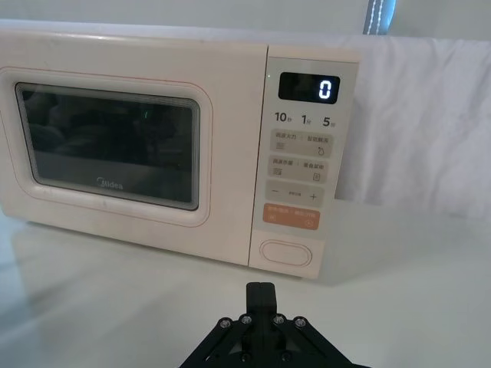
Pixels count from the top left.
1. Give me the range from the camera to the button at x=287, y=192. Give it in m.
Somewhere near 0.308 meters.
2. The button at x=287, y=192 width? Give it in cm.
Approximately 2.1 centimeters.
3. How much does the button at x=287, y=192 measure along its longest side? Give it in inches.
It's about 2.2 inches long.
